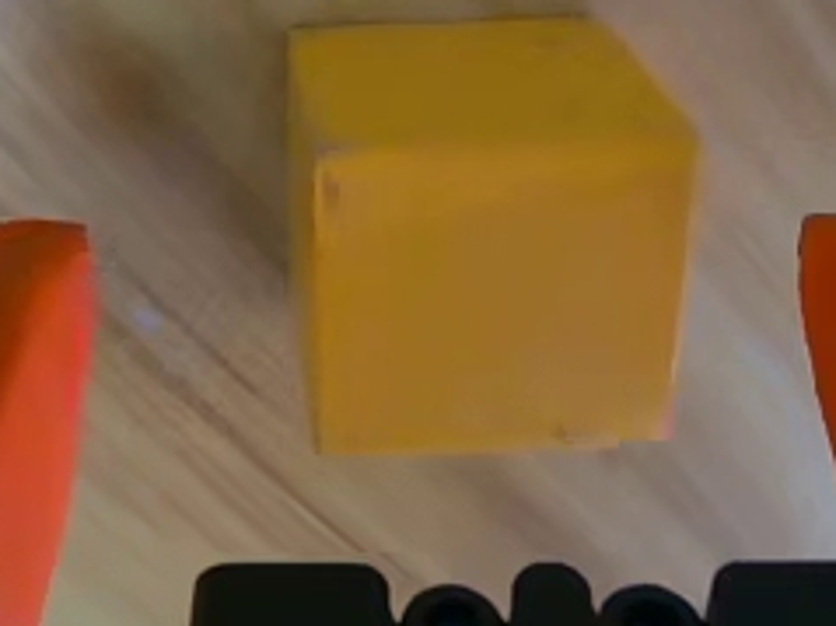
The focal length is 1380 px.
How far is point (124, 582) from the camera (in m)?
0.204
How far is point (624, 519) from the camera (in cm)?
21.2
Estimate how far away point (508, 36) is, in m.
0.166
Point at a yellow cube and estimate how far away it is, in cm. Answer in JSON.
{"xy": [491, 169], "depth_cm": 13.6}
